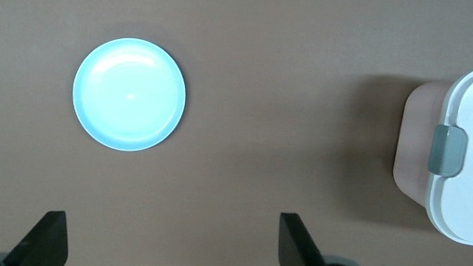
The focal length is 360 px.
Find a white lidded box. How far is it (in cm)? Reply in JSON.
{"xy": [462, 159], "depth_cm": 45.7}
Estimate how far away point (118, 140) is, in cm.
60.7
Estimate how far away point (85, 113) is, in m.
0.605
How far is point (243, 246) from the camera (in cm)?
62.5
